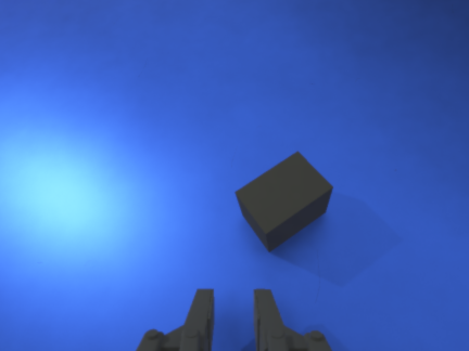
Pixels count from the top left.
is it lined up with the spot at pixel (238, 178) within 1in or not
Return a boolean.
false
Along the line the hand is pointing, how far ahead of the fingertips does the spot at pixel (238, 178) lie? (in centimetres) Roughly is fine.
approximately 7cm
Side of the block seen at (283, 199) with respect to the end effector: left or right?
right
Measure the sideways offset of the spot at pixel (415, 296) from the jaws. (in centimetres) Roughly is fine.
right by 10cm
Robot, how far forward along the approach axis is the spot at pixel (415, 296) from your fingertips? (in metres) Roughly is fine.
approximately 0.01m
